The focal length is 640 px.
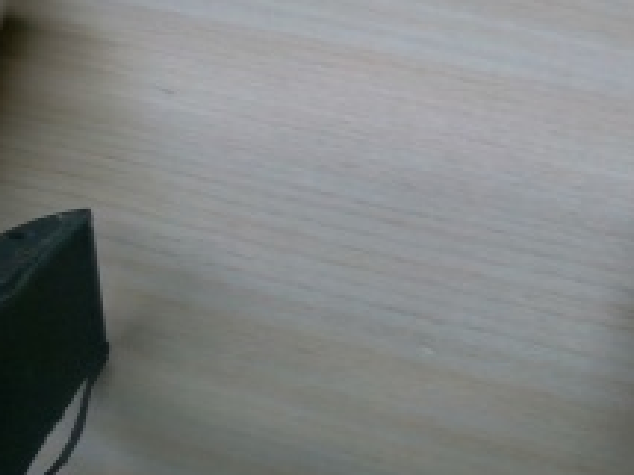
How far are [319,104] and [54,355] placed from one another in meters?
0.07

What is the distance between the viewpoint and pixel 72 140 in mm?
121

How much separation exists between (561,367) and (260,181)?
0.06 metres

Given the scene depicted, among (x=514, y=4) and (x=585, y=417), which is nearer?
(x=585, y=417)

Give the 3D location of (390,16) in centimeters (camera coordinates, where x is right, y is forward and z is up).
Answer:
(1.5, 12.7, 4.5)

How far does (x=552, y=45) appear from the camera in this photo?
0.402 feet

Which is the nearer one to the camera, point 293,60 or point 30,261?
point 30,261

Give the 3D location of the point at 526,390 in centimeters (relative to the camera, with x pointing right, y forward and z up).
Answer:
(3.3, 10.2, -2.4)

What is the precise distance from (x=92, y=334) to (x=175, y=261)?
0.077ft

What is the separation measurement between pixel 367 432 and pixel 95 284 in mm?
46

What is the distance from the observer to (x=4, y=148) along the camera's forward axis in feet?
0.40

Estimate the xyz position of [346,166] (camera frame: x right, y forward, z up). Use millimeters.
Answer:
(5, 117, 13)

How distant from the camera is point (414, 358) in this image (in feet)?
0.34

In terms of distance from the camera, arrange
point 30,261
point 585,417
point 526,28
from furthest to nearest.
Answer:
point 526,28
point 585,417
point 30,261

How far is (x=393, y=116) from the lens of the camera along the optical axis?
119 millimetres

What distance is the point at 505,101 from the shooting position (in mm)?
119

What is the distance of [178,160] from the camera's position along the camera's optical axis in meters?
0.12

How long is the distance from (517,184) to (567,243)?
0.01 metres

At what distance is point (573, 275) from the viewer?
10.8 cm

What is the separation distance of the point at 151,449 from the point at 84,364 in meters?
0.02

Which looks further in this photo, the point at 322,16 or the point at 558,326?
the point at 322,16

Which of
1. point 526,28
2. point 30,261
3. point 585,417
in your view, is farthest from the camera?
point 526,28

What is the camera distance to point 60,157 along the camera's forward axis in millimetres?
120
